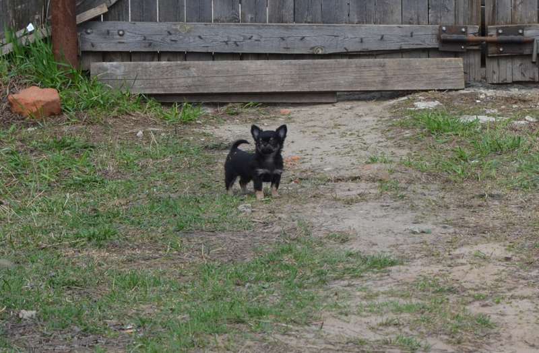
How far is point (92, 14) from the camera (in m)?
10.820
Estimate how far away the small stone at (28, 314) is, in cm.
497.3
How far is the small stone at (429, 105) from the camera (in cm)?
1062.5
